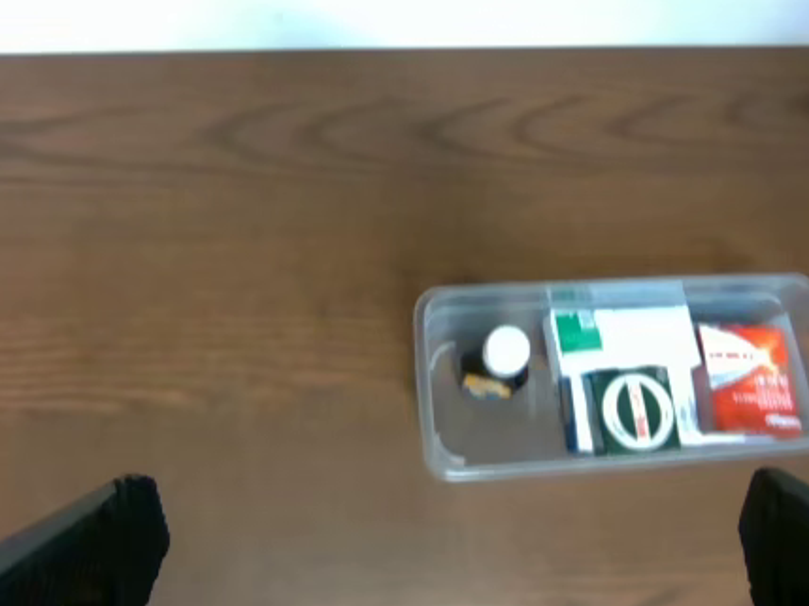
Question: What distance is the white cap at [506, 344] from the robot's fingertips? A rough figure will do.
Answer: 13 in.

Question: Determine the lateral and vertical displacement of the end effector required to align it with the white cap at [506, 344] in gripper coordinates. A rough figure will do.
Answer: 2 in to the right, 6 in down.

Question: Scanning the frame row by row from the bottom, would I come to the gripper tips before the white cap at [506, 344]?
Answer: Yes.

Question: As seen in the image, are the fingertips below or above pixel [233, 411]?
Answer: Below.

